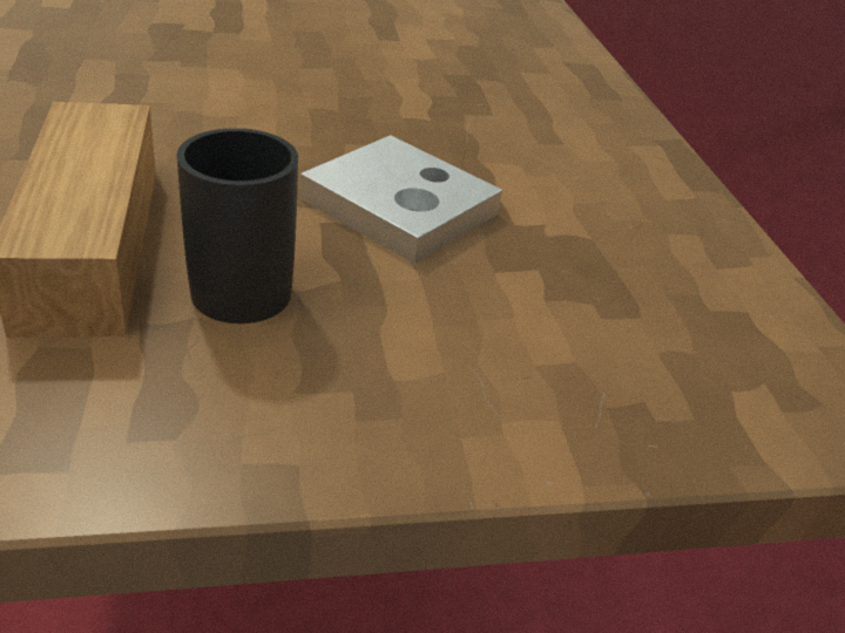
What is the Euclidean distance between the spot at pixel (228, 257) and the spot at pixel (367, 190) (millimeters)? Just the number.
105
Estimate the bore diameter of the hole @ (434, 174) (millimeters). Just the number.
15
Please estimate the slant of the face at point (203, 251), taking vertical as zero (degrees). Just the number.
1
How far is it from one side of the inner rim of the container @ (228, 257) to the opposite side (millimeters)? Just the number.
39
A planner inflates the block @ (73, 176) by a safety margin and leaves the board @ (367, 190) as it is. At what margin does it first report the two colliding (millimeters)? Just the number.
70
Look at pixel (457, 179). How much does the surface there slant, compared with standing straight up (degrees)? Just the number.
90
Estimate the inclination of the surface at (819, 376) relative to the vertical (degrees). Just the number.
90
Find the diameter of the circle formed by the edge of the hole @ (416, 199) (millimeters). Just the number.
22
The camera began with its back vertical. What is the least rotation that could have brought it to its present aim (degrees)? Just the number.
38
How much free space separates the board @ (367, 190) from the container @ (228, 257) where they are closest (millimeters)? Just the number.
50
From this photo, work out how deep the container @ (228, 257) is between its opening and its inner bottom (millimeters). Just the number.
58
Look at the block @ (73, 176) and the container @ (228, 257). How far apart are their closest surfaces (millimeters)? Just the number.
21
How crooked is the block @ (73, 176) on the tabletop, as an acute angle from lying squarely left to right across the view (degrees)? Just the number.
81
